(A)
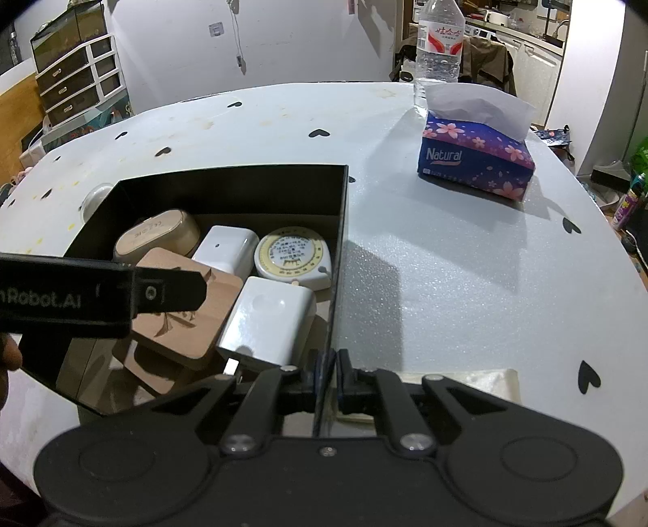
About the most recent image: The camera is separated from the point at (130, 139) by 42.8cm.
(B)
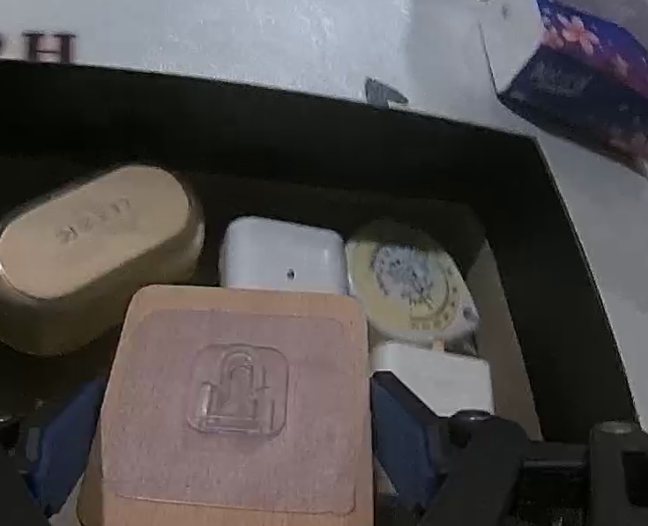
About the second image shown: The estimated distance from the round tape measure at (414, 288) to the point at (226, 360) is 11.7cm.
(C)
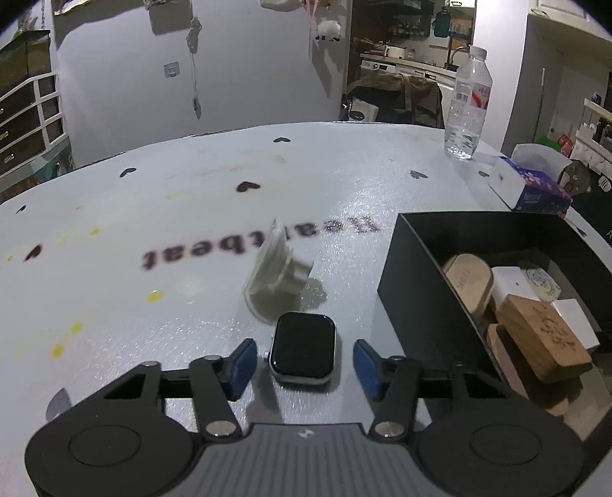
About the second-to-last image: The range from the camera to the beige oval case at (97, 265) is 17.1cm.
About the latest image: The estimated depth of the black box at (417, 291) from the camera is 14.8cm.
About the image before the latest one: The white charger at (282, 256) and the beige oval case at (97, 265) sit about 6.2cm from each other.
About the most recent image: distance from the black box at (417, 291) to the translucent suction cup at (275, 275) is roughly 8.5cm
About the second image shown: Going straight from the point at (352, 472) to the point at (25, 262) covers 10.3cm.
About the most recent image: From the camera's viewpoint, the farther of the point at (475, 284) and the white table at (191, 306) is the white table at (191, 306).
